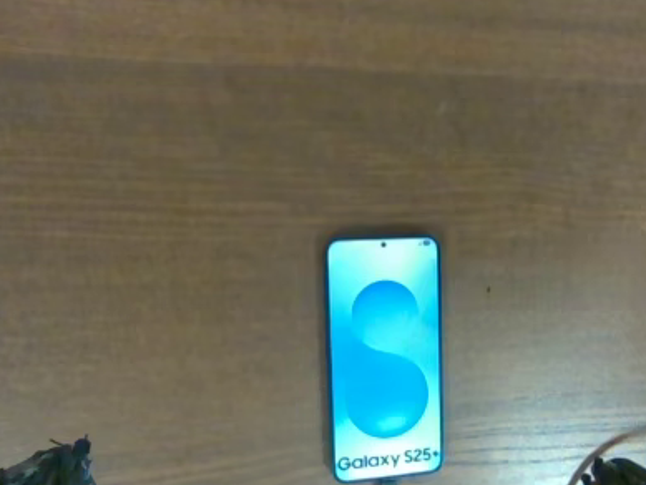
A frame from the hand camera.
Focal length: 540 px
Q1. For this image, determine the depth of the phone. I need it in cm. Roughly is fine.
A1. Approximately 34cm.

Q2. Is the breadth of the phone smaller than 4.2cm? True or false?
A2. False.

Q3. how long the phone is (cm)? Roughly is fine.
A3. Approximately 16cm.

